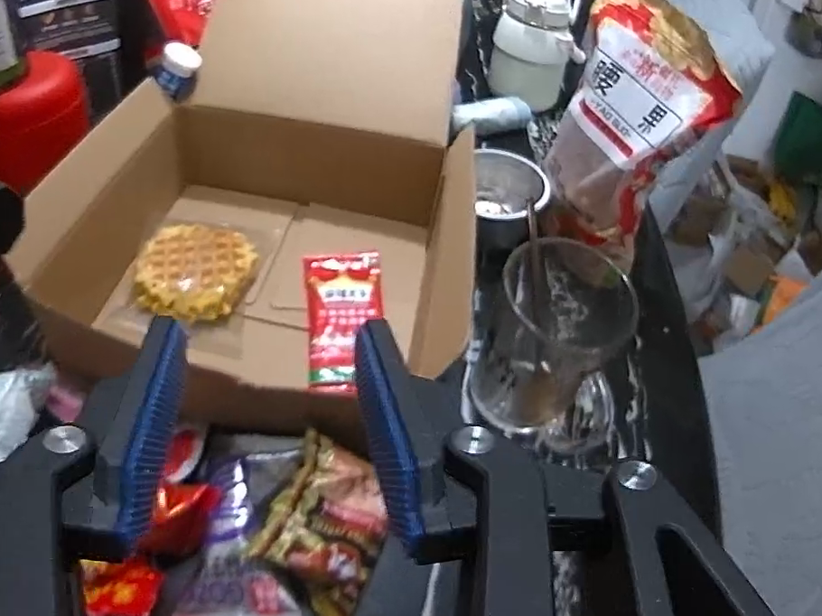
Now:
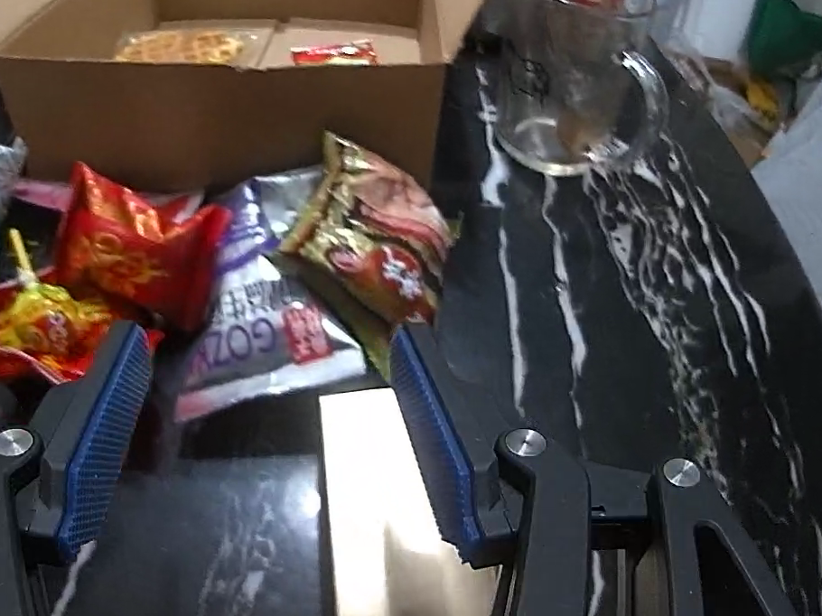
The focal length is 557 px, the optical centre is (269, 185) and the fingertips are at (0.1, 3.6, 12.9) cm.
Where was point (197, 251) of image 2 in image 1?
[194, 515]
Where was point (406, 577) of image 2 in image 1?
out of view
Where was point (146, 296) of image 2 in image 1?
[152, 545]
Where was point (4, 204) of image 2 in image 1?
[36, 418]
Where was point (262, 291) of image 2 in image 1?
[237, 563]
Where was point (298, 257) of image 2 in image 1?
[263, 558]
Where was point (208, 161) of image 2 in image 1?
[212, 410]
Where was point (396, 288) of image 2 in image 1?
[335, 575]
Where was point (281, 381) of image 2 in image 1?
out of view
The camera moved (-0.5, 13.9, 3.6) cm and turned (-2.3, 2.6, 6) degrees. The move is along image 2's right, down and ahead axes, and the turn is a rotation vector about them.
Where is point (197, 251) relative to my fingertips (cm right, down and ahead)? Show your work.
In image 1: (194, 515)
Lens distortion: too large to triangulate
Depth by eye ≈ 21.8 cm
Right of the camera = (x − centre x) × depth / focal length = (197 − 269) × 21.8 / 557 = -2.8 cm
Down from the camera = (y − centre y) × depth / focal length = (251 − 185) × 21.8 / 557 = 2.6 cm
From the fingertips = (right, down, depth) − fingertips = (-2.8, 2.6, 21.8) − (0.1, 3.6, 12.9) = (-2.9, -1.0, 8.9) cm
If I closed now, would that point be between the fingertips? no
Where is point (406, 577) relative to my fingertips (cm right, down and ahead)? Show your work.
In image 1: out of view, so can't triangulate
Depth by eye ≈ 11.6 cm
Right of the camera ≈ 3.6 cm
Down from the camera ≈ 10.3 cm
From the fingertips = (right, down, depth) − fingertips = (3.6, 10.3, 11.6) − (0.1, 3.6, 12.9) = (3.5, 6.7, -1.3) cm
If I closed now, would that point be between the fingertips? no
